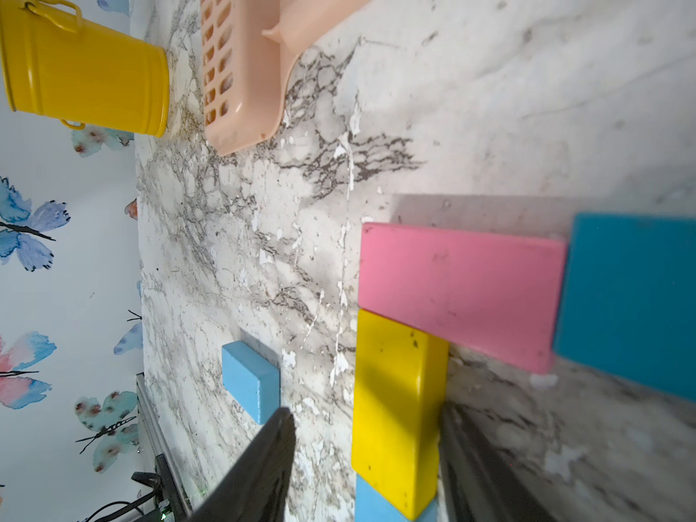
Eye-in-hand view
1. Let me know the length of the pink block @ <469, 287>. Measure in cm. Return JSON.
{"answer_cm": 5.9}
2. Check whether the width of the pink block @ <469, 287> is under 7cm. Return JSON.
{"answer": true}
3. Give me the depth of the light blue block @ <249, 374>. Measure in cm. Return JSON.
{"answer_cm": 17.8}
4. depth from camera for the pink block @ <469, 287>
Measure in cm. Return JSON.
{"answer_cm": 7.7}
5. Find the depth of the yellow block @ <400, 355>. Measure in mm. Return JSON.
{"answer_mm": 94}
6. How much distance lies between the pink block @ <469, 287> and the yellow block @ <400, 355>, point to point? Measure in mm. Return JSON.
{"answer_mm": 32}
